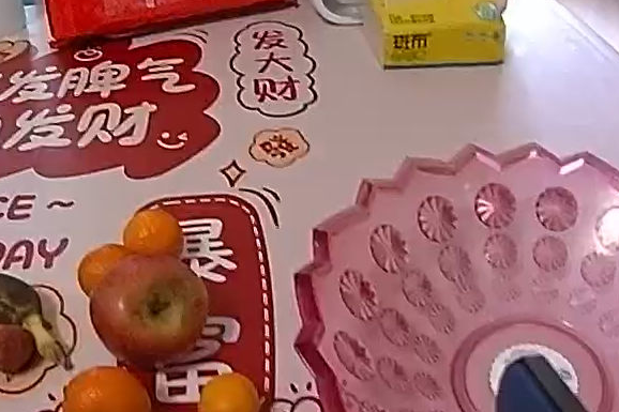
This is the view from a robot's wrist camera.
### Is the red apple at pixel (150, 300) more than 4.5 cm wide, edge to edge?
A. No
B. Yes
B

